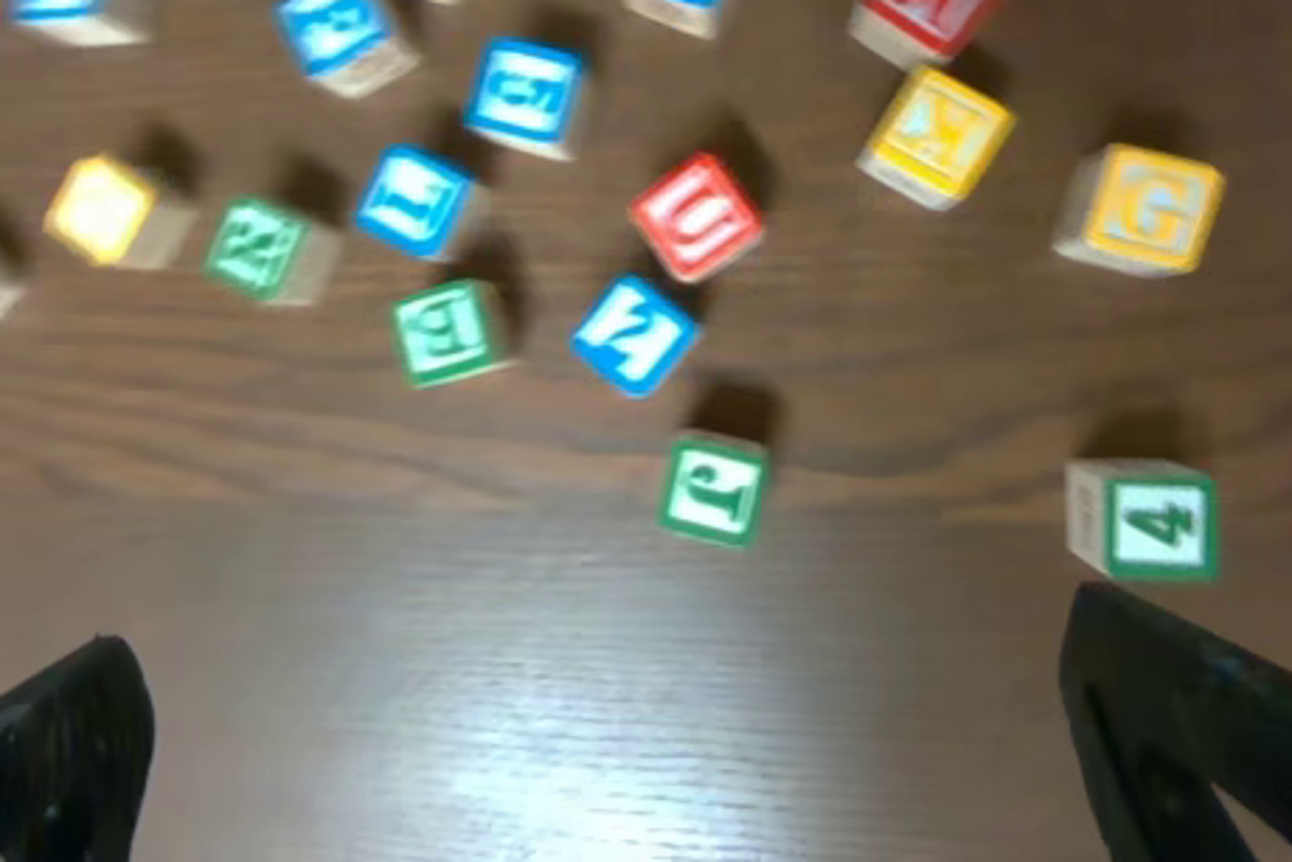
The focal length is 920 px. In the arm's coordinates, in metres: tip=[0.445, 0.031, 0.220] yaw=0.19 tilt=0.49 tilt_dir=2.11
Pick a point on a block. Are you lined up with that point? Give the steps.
Block: pixel (1133, 226)
Going straight down, the gripper lands at: (686, 479)
Offset right in the picture ≈ 0.130 m
Offset up in the picture ≈ 0.078 m
Picture right, in the arm's axes = (cos(yaw), sin(yaw)) = (cos(0.19), sin(0.19)) = (0.982, 0.189)
Picture up, in the arm's axes = (-sin(yaw), cos(yaw)) = (-0.189, 0.982)
Move = offset right × picture right + offset up × picture up = 0.130 × (0.982, 0.189) + 0.078 × (-0.189, 0.982) = (0.113, 0.101) m
New position = tip + move = (0.445, 0.031) + (0.113, 0.101) = (0.558, 0.132) m
Distance to move = √(0.113² + 0.101²) = 0.152 m
Lined up (within 0.02 m)? 0.152 ≥ 0.02, so no
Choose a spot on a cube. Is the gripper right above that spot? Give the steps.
Cube: pixel (1138, 498)
Going straight down, the gripper lands at: (686, 479)
Offset right in the picture ≈ 0.133 m
Offset up in the picture ≈ -0.002 m
Picture right, in the arm's axes = (cos(yaw), sin(yaw)) = (cos(0.19), sin(0.19)) = (0.982, 0.189)
Picture up, in the arm's axes = (-sin(yaw), cos(yaw)) = (-0.189, 0.982)
Move = offset right × picture right + offset up × picture up = 0.133 × (0.982, 0.189) + (-0.002) × (-0.189, 0.982) = (0.131, 0.023) m
New position = tip + move = (0.445, 0.031) + (0.131, 0.023) = (0.576, 0.054) m
Distance to move = √(0.131² + 0.023²) = 0.133 m
Lined up (within 0.02 m)? 0.133 ≥ 0.02, so no
